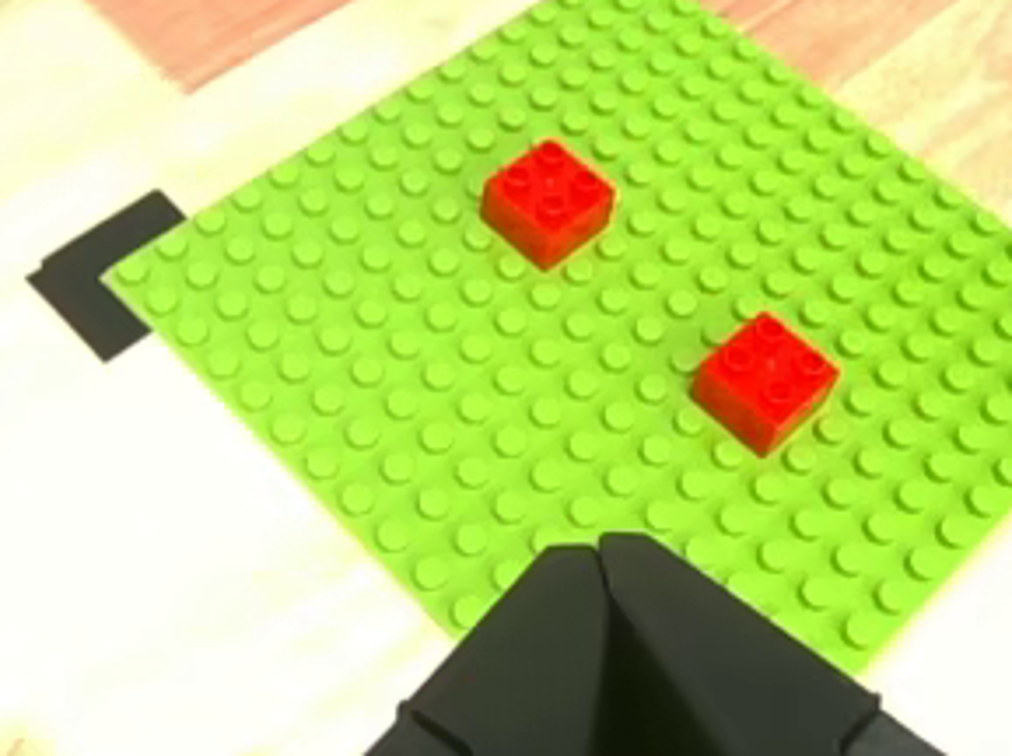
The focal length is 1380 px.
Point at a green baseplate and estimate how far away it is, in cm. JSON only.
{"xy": [488, 407], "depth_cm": 42.9}
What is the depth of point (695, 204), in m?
0.488
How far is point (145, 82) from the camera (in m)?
0.505
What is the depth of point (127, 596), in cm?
38.9
